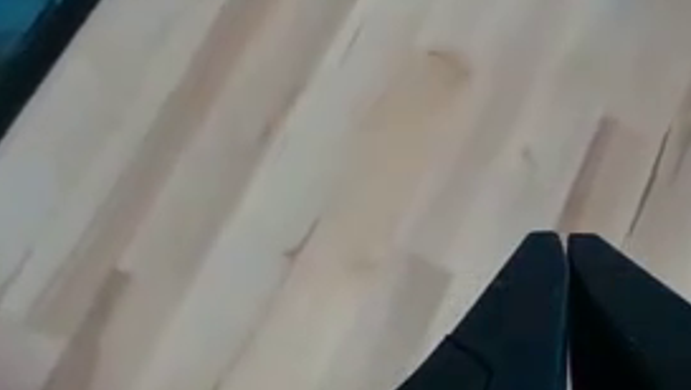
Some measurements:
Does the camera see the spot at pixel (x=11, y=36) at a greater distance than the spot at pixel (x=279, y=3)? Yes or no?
yes
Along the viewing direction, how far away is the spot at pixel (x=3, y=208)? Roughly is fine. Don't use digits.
fifty-one centimetres
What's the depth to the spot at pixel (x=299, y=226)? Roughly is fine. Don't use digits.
fifty-one centimetres
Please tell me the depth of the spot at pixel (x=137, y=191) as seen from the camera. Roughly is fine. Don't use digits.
fifty-one centimetres
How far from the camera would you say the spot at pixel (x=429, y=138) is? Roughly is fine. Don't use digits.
fifty-two centimetres
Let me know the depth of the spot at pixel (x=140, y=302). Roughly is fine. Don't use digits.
fifty centimetres
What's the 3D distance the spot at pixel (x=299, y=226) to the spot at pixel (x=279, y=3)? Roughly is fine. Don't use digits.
fifteen centimetres
